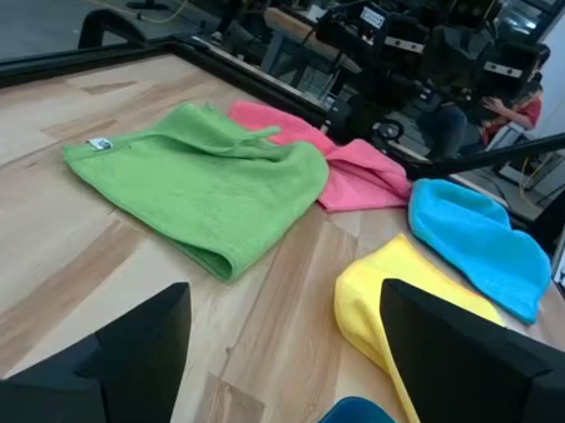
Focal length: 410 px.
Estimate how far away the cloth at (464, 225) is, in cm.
52.3
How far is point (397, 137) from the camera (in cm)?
71.2
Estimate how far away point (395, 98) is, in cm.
62.7
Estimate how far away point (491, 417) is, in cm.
6.5
